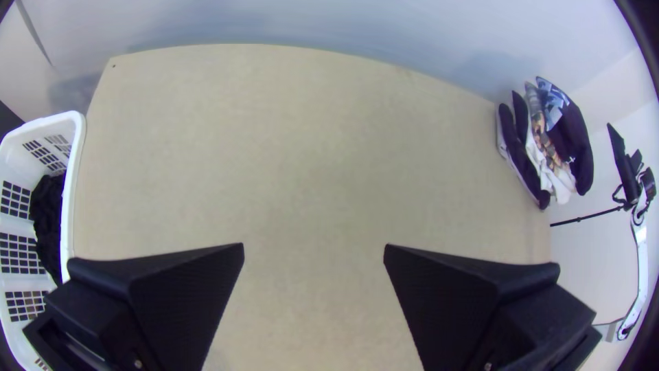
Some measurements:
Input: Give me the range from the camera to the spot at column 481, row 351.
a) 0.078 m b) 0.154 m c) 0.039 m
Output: c) 0.039 m
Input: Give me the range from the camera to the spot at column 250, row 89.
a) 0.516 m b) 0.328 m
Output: b) 0.328 m
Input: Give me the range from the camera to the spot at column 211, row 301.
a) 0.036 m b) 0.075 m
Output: b) 0.075 m
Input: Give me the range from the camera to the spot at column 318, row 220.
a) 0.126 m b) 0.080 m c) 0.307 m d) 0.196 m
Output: c) 0.307 m
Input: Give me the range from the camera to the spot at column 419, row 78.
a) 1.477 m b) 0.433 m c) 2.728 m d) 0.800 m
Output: b) 0.433 m
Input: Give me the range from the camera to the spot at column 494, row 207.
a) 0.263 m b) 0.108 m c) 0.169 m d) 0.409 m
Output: d) 0.409 m
